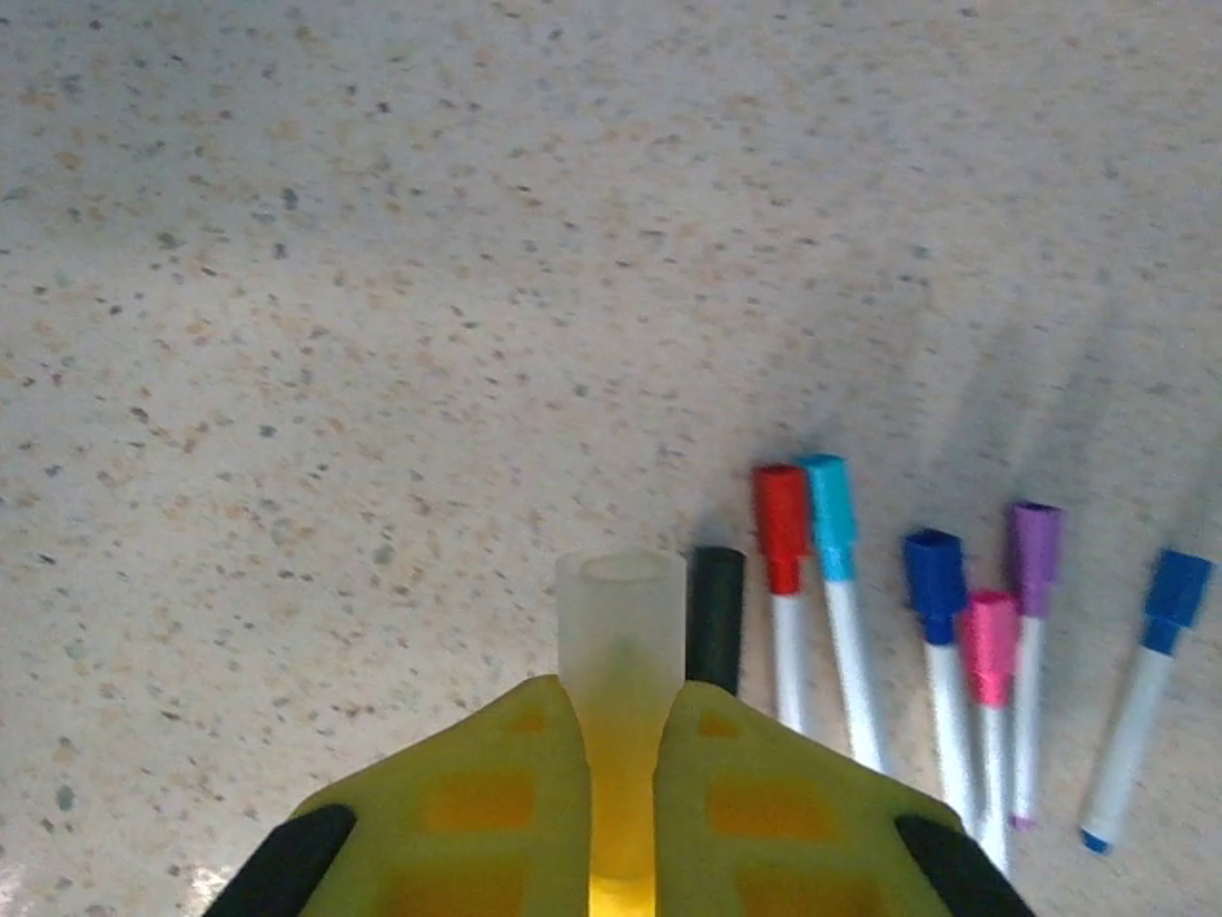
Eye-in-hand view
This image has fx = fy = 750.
Q1. In the camera image, the light-blue cap at (833, 516) is present on which side of the purple cap at (1037, 524): left or right?
A1. left

Q2. If a robot asked for the leftmost of the pink cap at (990, 619) and the red cap at (783, 497) picked the pink cap at (990, 619), did it make a mistake?
A2. yes

Q3. If the light-blue cap at (833, 516) got shoved toward the purple cap at (1037, 524), would it move to the right from the camera's view?
A3. yes

